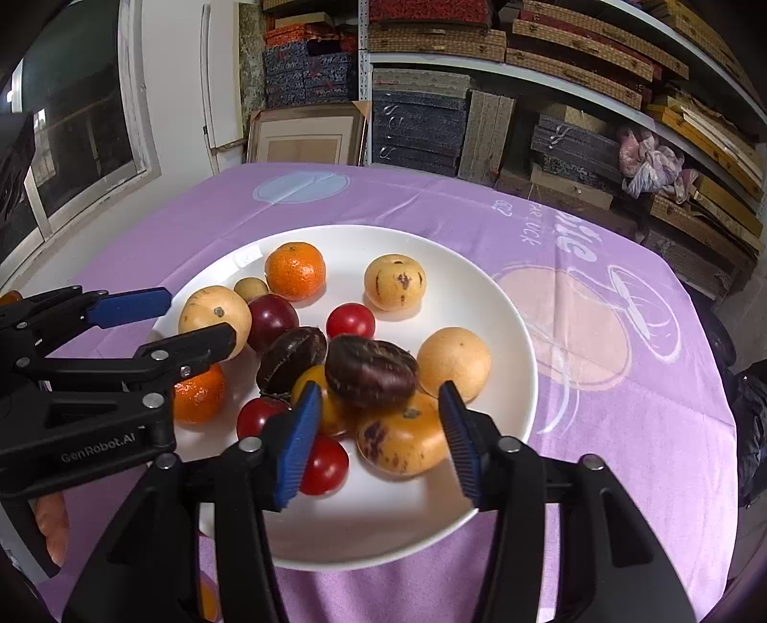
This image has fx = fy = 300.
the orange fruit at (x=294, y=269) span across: 4.6 centimeters.
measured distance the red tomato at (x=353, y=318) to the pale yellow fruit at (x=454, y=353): 6.6 centimeters.
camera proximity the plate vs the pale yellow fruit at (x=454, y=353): The plate.
